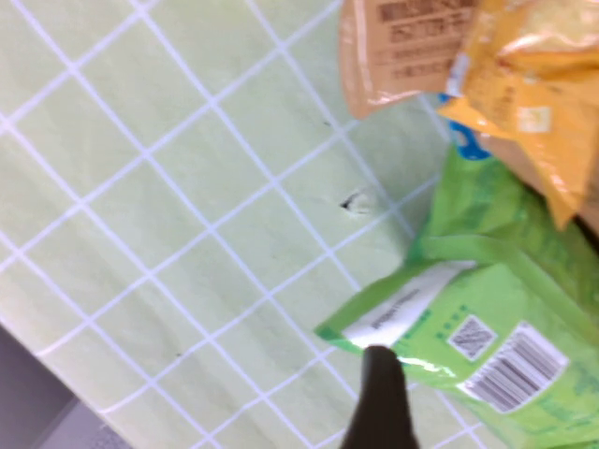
Input: Compared with pixel (63, 39), is pixel (202, 281) farther from the camera?
Output: Yes.
Input: Compared with pixel (479, 424), is pixel (445, 361) farther from the camera?
Output: No.
Input: 7 inches — is pixel (45, 54) closer than that to the camera?
Output: No.
